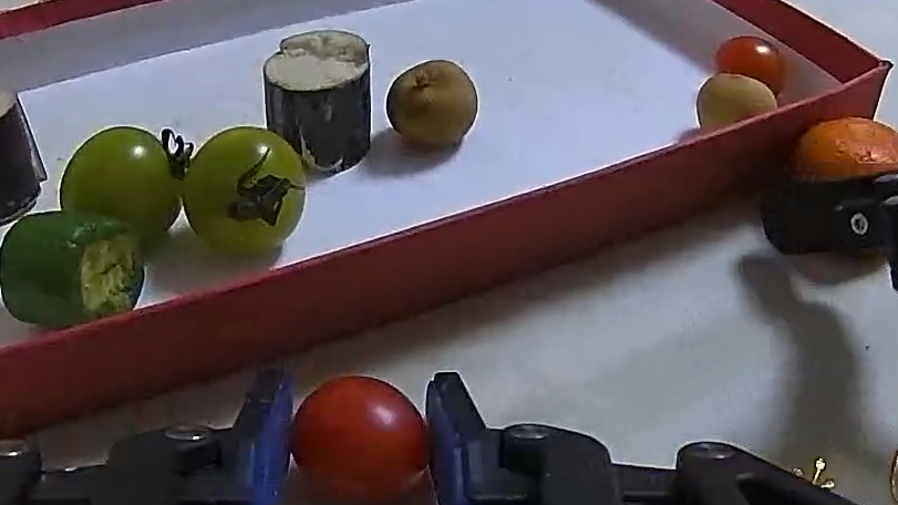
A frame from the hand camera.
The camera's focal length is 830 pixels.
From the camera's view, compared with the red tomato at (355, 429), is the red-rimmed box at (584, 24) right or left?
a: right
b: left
a
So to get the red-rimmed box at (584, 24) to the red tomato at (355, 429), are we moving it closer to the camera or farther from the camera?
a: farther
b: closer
b
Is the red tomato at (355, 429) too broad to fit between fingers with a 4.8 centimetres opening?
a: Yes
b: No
b
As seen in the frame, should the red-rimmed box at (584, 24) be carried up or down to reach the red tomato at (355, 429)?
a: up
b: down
b
